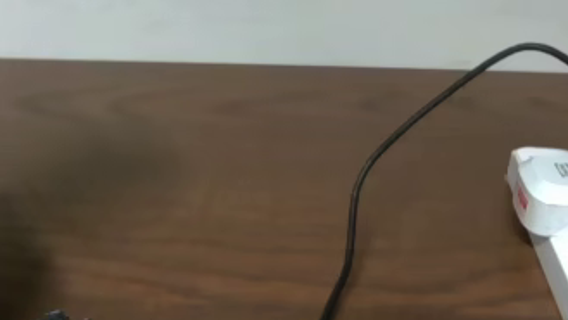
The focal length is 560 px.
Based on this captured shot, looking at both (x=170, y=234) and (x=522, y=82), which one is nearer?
(x=170, y=234)

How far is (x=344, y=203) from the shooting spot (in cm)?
40.1

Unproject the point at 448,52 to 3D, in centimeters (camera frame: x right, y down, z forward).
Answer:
(17.5, -11.4, 57.9)

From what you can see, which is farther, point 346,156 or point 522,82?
point 522,82

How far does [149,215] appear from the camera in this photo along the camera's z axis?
40.4cm

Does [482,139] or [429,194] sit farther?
[482,139]

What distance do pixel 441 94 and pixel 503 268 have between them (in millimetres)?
249

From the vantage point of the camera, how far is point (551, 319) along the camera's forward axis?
297 millimetres

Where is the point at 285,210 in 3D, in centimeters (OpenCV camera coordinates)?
(0.2, 3.5, 40.0)

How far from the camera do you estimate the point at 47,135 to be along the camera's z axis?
1.680 ft

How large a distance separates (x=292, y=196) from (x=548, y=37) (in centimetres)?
33.9

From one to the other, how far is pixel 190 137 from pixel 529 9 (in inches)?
14.05

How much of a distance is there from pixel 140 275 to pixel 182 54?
0.329 metres

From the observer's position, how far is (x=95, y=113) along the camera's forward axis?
0.544m

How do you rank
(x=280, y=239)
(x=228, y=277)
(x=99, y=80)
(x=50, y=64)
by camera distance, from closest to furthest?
(x=228, y=277) → (x=280, y=239) → (x=99, y=80) → (x=50, y=64)

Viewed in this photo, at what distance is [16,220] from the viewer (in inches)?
16.16

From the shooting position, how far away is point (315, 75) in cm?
59.5

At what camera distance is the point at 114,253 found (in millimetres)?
373

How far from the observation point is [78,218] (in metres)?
0.406

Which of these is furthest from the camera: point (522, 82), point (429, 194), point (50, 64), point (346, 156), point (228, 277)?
point (50, 64)

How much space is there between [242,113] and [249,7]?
127mm

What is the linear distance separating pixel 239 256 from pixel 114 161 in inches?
6.40

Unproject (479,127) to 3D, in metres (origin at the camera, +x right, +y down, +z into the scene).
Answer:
(0.175, -0.029, 0.484)
